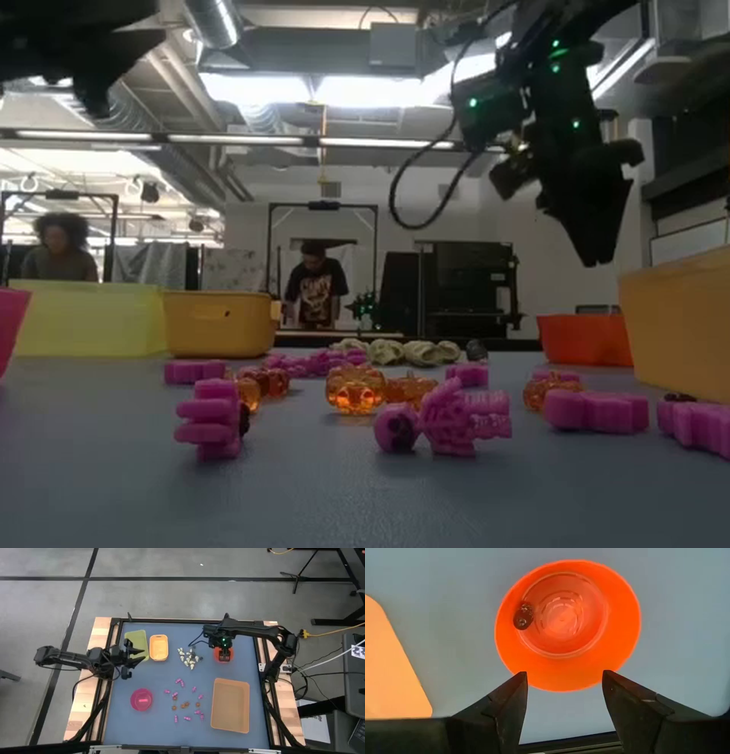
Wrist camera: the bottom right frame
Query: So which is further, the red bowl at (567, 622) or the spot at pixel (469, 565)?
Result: red bowl at (567, 622)
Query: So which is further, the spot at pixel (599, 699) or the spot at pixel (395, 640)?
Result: spot at pixel (599, 699)
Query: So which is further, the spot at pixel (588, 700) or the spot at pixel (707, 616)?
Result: spot at pixel (588, 700)
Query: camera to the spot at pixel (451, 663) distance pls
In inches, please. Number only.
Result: 8.2
